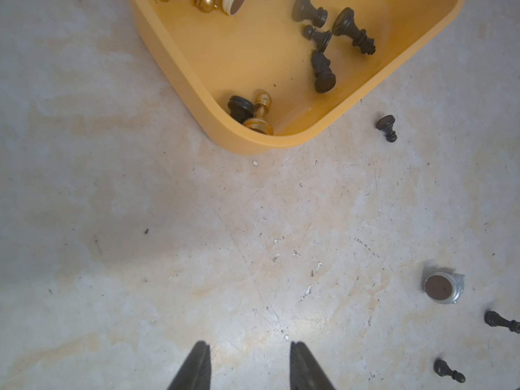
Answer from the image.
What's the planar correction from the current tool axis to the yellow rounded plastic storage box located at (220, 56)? 16 millimeters to the left, then 107 millimeters up
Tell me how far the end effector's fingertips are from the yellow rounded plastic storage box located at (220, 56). 188 millimeters
